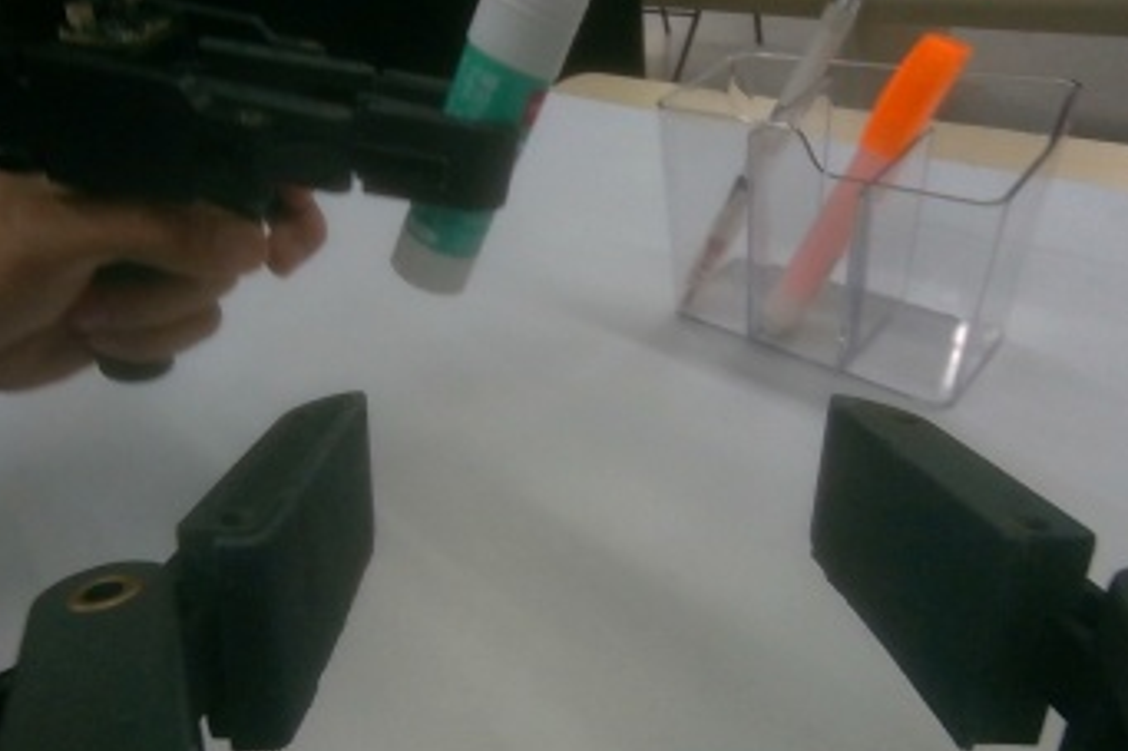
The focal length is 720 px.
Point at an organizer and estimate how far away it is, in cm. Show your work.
Position in the image: (901, 322)
Edges: (789, 352), (879, 65)
Size in pixels = √((879 − 789)² + (352 − 65)²) = 301 px
True size ≈ 11.5 cm
Depth = focal length × true size ÷ size in pixels = 720 × 11.5 ÷ 301 = 27.5 cm
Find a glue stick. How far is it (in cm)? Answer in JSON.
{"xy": [520, 34], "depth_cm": 17.6}
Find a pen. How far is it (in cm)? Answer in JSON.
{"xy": [706, 266], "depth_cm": 31.0}
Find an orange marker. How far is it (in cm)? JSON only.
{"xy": [931, 67], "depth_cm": 24.1}
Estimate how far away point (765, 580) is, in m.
0.230
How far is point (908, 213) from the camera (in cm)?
23.2
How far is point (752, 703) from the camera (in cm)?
20.2
